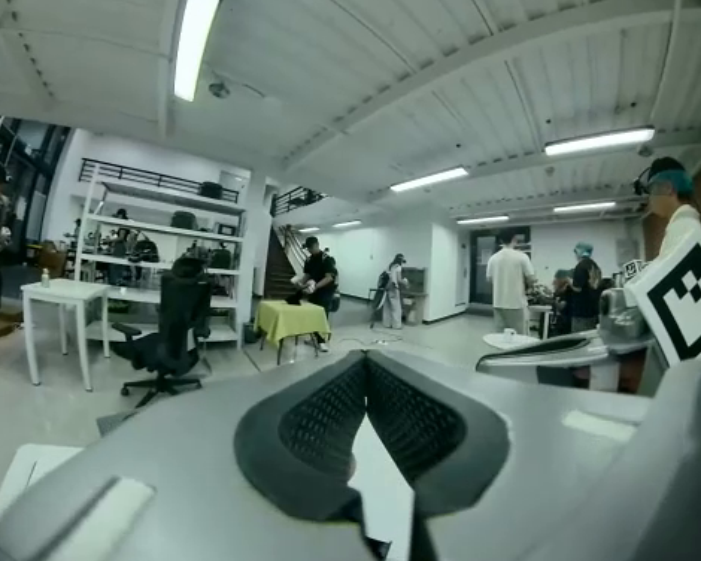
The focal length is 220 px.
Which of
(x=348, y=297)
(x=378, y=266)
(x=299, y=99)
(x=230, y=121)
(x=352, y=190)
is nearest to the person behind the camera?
(x=299, y=99)

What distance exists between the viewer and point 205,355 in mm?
2362

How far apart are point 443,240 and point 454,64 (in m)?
4.358

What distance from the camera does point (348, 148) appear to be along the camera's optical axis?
2909 millimetres

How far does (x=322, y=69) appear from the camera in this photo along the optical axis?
1.482m

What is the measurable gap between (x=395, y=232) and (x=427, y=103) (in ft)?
12.320

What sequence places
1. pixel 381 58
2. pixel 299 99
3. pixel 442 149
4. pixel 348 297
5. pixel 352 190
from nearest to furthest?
pixel 381 58, pixel 299 99, pixel 442 149, pixel 352 190, pixel 348 297

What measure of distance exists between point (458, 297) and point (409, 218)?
103.36 inches

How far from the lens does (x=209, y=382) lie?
1.842 m

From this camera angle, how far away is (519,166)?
2.483m

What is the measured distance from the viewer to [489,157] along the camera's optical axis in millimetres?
2639

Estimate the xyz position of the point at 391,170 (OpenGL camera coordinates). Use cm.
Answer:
(69.3, 187.3, -350.8)

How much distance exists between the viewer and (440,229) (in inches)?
199.93

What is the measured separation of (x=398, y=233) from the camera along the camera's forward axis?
214.21 inches

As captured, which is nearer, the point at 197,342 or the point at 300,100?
the point at 197,342

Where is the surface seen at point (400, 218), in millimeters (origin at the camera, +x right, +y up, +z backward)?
(1251, 1546, -5394)

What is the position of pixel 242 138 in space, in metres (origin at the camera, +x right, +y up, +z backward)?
(-1.607, 1.996, -2.696)

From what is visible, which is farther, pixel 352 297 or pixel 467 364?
pixel 352 297

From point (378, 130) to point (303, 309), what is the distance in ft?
7.854

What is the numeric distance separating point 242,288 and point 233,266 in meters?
0.375

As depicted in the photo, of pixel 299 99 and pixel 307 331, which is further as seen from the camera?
pixel 307 331

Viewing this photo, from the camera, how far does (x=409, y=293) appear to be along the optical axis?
513.8cm

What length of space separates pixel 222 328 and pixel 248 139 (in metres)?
2.720
